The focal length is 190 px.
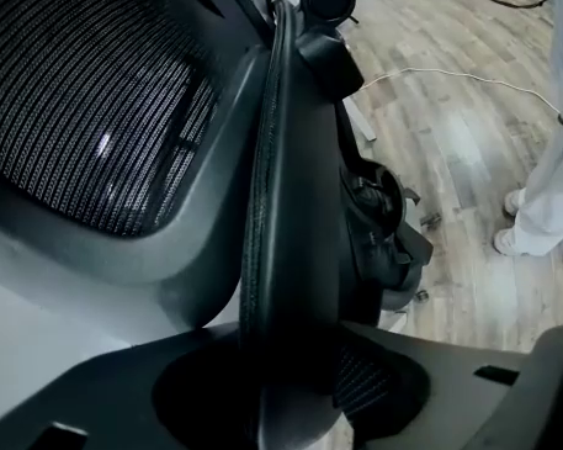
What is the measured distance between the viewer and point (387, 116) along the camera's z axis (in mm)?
1026

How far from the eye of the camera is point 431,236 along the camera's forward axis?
748mm

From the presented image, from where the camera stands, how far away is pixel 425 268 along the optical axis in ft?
2.435

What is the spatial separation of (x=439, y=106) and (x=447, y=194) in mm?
557

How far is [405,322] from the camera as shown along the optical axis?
2.457 ft

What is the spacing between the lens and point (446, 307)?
62.5 centimetres

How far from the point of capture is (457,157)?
0.683 m

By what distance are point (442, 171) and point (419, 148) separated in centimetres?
20.0

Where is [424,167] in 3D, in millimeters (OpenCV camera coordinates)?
(768, -319, 819)

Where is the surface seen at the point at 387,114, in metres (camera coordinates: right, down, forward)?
(0.701, -0.753, 1.026)

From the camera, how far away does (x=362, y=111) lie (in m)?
1.182

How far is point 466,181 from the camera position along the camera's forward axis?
2.111 ft

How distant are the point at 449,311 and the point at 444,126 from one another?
97.0 cm

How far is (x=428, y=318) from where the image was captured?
0.675 metres

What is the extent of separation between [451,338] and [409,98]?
1.400 m

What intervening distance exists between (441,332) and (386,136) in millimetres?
1154

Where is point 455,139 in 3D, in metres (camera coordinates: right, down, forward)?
(0.906, -0.456, 0.694)

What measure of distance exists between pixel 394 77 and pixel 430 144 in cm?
66.7
